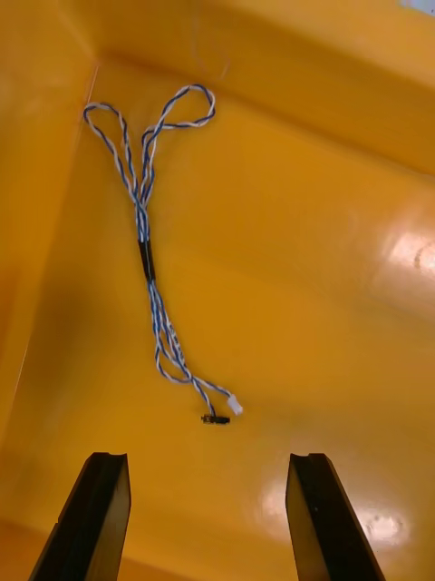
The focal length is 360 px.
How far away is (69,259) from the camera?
0.176 m

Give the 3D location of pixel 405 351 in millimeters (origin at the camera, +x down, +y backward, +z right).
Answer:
(31, -182, 100)

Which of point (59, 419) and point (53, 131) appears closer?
point (53, 131)

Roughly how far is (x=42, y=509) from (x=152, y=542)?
7.0 cm

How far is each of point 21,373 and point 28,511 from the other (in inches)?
3.63

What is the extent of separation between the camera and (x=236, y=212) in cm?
16.9

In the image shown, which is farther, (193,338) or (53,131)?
(193,338)

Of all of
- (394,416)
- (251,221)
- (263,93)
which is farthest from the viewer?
(394,416)

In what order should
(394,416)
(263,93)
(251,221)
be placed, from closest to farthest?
(263,93) < (251,221) < (394,416)

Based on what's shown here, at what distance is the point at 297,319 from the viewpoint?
0.179 metres

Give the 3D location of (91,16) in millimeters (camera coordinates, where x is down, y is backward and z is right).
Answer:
(-102, -132, -44)

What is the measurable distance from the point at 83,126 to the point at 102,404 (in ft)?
0.462

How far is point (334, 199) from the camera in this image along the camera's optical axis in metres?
0.166

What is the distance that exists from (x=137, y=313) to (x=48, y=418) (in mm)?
81

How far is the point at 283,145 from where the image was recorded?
6.35 inches

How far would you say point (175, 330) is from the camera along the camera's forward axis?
7.20 inches

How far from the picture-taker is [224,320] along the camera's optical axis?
7.12 inches

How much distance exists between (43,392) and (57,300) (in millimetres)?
54

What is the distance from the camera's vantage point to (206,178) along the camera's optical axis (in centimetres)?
16.6

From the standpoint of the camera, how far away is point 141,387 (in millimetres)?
191

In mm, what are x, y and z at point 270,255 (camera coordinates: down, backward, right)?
(-17, -173, 29)

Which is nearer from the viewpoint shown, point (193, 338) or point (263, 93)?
point (263, 93)
